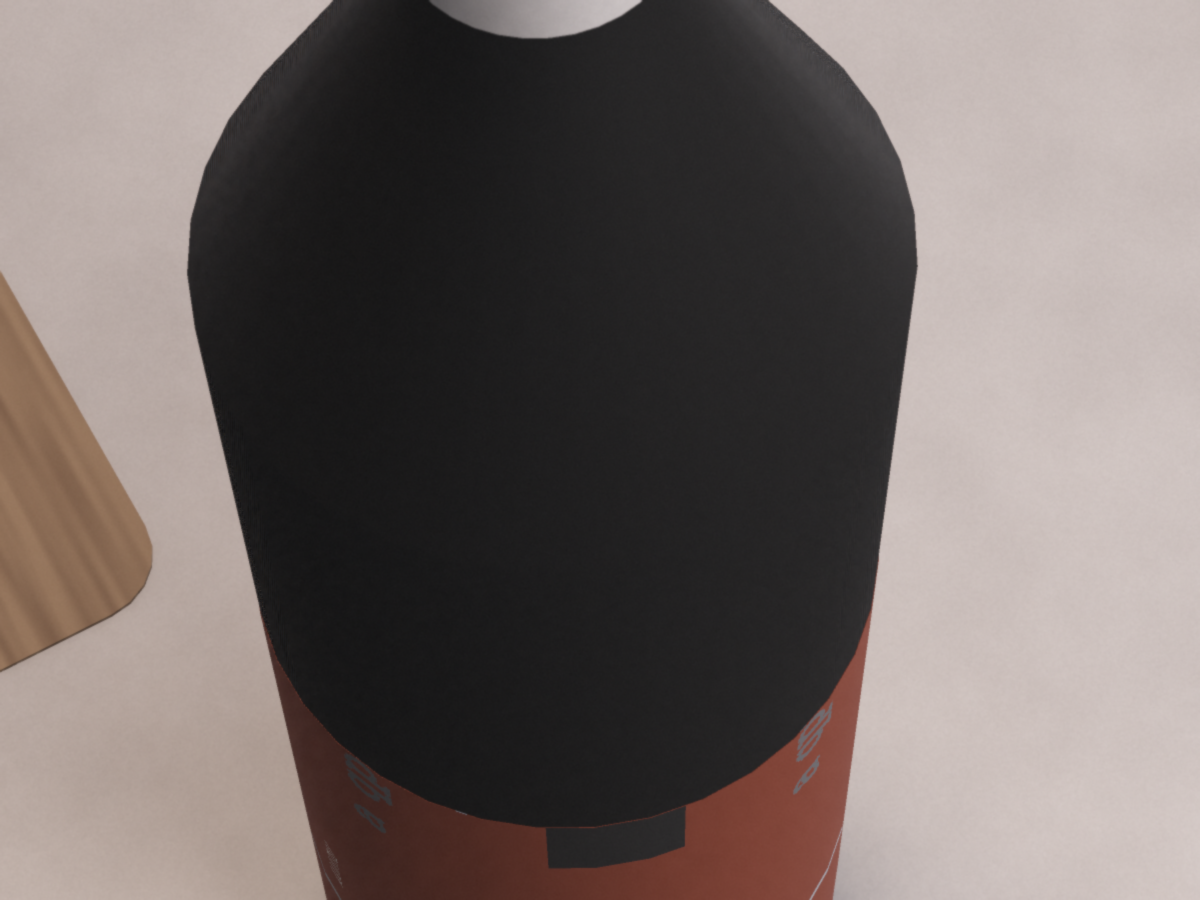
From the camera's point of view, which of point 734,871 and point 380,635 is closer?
point 380,635

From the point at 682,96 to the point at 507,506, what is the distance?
0.053 meters

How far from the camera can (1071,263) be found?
67.2 centimetres

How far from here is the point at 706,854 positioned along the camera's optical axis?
0.468m

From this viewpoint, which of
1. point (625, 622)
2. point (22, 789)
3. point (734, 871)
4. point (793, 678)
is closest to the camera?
point (625, 622)

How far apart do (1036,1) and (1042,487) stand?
0.116 m

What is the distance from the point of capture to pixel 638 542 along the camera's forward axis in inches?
14.94

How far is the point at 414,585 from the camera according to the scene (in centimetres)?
39.1

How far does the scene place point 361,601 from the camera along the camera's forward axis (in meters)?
0.403

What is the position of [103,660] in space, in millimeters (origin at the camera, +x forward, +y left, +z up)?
(632, 94, -40)

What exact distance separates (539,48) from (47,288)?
348mm

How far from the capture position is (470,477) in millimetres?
374

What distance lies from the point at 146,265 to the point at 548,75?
1.121ft

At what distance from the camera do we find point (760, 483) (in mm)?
382

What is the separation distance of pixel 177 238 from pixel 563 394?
0.323m

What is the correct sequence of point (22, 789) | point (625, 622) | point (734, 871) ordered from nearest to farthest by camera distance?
point (625, 622) → point (734, 871) → point (22, 789)

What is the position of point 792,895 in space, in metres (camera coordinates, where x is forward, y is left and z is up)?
(0.513, -0.030, -0.069)

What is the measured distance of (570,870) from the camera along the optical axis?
0.462 m

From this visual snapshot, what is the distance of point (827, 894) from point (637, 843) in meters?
0.098

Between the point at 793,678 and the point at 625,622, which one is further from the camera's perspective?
the point at 793,678

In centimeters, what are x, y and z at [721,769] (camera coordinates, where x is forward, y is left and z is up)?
(44.5, -1.6, -4.3)

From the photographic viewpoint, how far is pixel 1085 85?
69.3 centimetres

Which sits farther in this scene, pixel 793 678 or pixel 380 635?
pixel 793 678
